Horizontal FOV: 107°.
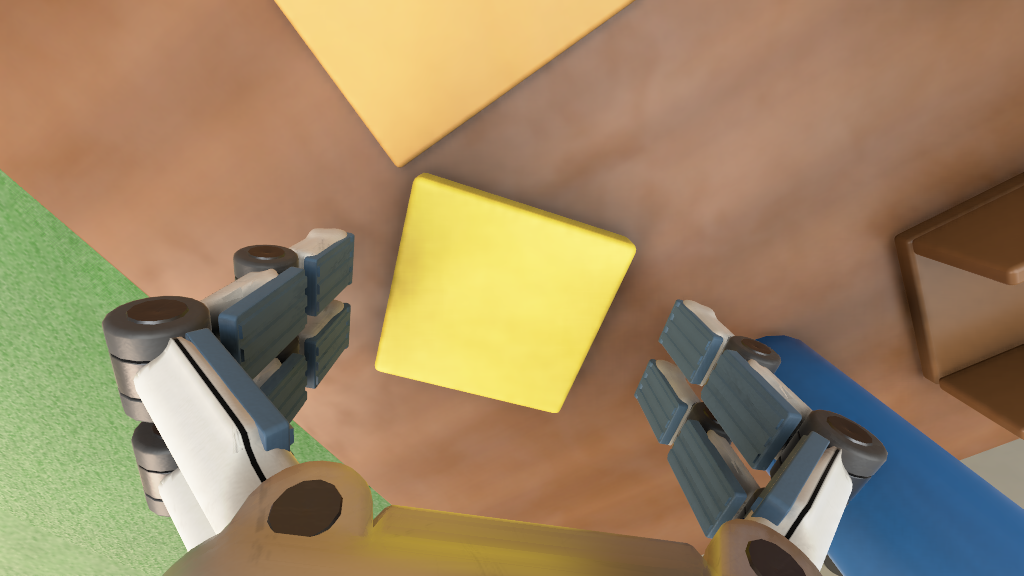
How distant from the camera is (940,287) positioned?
0.165m

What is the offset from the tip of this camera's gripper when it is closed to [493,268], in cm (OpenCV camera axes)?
(-0.6, -2.1, 0.2)

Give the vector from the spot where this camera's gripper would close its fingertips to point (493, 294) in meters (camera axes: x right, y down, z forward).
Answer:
(-0.006, -0.011, 0.007)

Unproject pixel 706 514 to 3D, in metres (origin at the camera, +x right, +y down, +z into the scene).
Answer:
(0.056, 0.065, 0.109)

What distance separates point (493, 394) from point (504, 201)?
0.089 meters

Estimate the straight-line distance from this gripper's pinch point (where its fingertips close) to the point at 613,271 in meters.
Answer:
0.046

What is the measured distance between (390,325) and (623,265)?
9.9cm

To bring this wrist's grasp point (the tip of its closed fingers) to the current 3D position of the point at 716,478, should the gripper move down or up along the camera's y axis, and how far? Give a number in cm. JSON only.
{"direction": "down", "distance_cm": 4.1}

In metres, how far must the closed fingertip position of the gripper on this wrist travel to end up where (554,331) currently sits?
0.025

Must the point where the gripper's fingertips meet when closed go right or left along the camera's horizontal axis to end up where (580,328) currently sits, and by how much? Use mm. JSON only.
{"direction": "right", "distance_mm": 31}

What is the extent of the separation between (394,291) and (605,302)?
8.7cm

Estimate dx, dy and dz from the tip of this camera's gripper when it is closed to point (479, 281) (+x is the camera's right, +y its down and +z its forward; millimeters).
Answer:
(-12, -16, 4)

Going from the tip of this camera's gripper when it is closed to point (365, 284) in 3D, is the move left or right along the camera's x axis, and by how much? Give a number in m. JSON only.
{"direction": "left", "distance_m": 0.064}

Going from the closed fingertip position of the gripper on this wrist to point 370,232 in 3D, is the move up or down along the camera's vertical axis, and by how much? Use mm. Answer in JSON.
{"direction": "up", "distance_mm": 37}

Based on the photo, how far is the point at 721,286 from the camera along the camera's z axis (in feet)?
0.565

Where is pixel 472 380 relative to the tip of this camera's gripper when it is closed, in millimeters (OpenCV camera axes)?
(-17, 29, 24)

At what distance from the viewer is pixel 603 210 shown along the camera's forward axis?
0.514 ft

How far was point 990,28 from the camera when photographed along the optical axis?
5.22 inches

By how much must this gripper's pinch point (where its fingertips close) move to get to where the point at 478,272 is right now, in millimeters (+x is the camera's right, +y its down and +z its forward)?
(-12, -19, 3)

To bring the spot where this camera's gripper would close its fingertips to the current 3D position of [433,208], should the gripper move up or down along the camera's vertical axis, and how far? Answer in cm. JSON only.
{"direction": "up", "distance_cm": 4.3}
